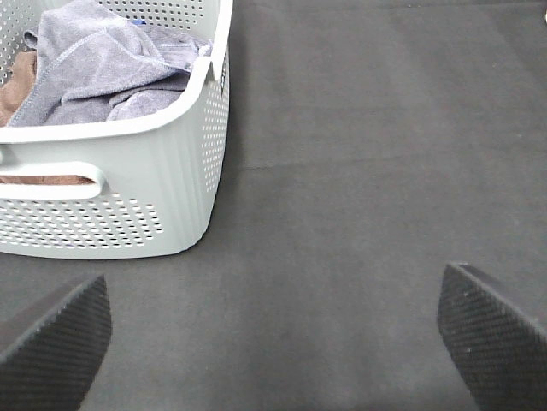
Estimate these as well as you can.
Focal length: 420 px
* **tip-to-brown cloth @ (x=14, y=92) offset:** left by 27 cm; up by 1 cm; forward by 36 cm
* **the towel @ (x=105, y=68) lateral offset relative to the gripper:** left by 17 cm
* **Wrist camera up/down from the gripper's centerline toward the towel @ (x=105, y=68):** up
